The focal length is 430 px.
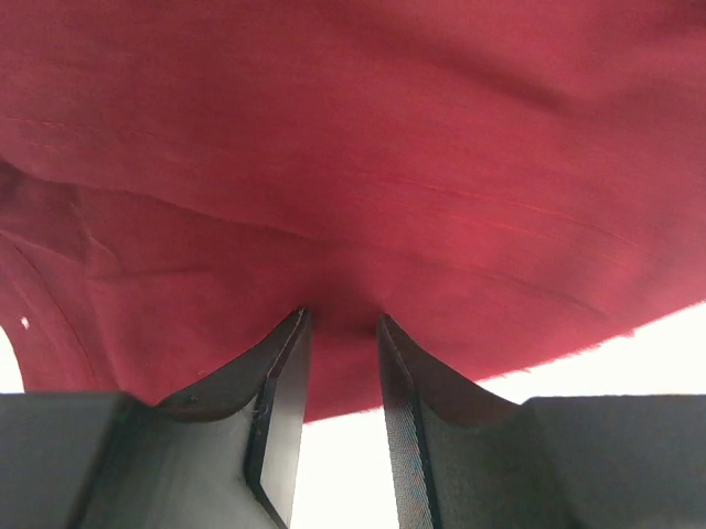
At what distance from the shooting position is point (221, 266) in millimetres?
132

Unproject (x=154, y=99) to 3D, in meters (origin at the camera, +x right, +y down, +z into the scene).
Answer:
(-0.047, -0.042, 0.106)

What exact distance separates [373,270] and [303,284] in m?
0.02

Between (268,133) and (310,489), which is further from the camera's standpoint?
(310,489)

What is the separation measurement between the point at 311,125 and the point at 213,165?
28mm

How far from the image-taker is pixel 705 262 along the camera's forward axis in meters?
0.15

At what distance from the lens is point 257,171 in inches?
4.62

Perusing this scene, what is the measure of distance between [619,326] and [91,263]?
0.619 ft

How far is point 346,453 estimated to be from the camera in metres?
0.22

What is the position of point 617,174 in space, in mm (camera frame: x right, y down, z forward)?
(85, -29, 133)

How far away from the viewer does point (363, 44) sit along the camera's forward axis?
0.10 m

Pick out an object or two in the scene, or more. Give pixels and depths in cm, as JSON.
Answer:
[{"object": "maroon cloth", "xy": [386, 165], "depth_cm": 12.1}]

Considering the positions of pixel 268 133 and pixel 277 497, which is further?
pixel 268 133

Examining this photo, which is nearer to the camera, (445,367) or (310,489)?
(445,367)

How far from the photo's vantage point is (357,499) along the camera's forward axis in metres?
0.25

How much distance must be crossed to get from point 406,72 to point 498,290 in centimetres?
7.8

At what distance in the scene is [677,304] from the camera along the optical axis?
6.50 inches

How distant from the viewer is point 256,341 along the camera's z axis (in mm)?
145
